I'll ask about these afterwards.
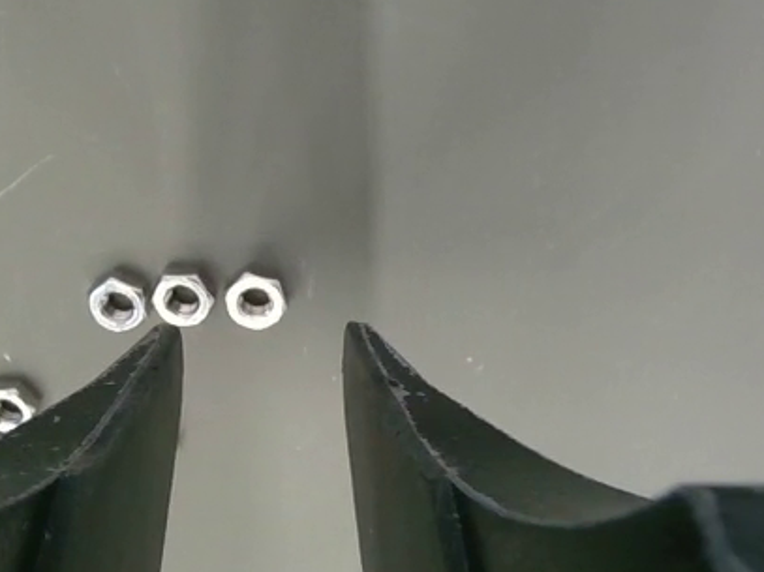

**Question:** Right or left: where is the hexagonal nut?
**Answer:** left

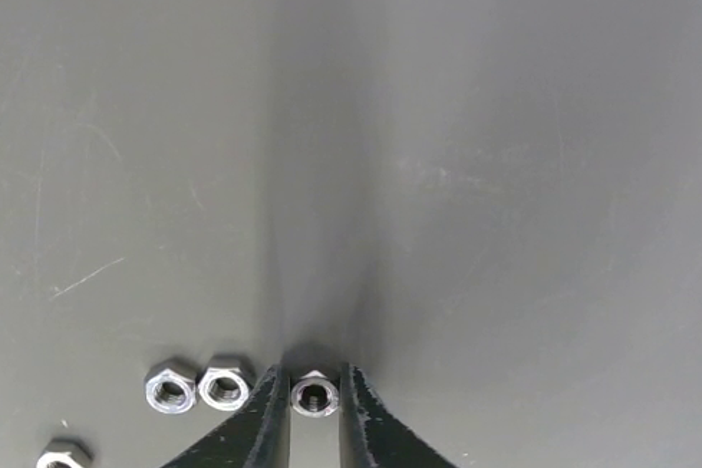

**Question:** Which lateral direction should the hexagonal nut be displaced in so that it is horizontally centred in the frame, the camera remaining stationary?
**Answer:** right

